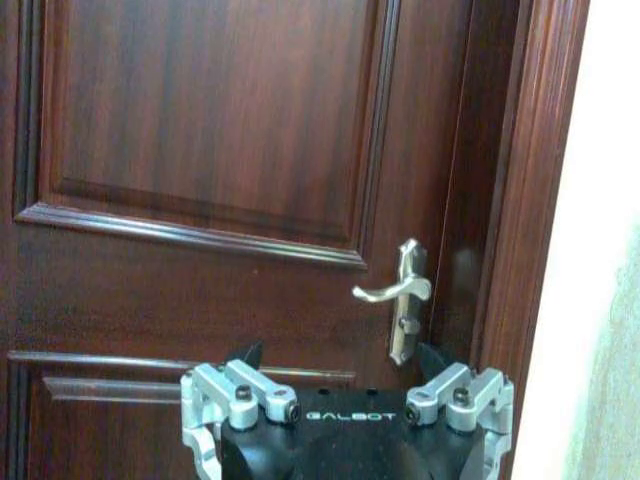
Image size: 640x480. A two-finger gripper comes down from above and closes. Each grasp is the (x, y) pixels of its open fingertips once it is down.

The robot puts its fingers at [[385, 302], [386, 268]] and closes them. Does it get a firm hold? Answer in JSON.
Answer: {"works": true}

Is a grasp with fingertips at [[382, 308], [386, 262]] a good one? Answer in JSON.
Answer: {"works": true}

